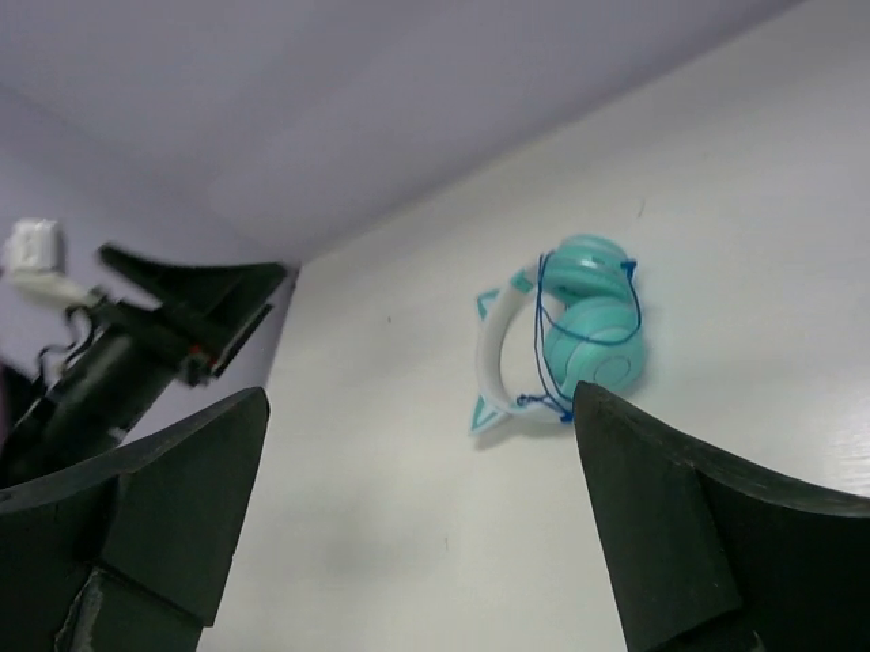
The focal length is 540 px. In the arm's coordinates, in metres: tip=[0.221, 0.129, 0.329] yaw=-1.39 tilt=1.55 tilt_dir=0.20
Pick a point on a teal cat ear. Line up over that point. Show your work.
Teal cat ear: pixel (487, 417)
Where the gripper would land: (752, 591)
Offset right in the image ≈ -0.184 m
Offset up in the image ≈ 0.186 m
Image right, in the arm's axes = (cos(yaw), sin(yaw)) = (cos(-1.39), sin(-1.39)) = (0.180, -0.984)
Image up, in the arm's axes = (-sin(yaw), cos(yaw)) = (0.984, 0.180)
Move = offset right * image right + offset up * image up = -0.184 * (0.180, -0.984) + 0.186 * (0.984, 0.180) = (0.150, 0.215) m
Goal = tip + move = (0.221, 0.129) + (0.150, 0.215) = (0.371, 0.344) m
Distance to move = sqrt(0.150^2 + 0.215^2) = 0.262 m
Lined up to begin with (within 0.02 m)? 0.262 >= 0.02, so no
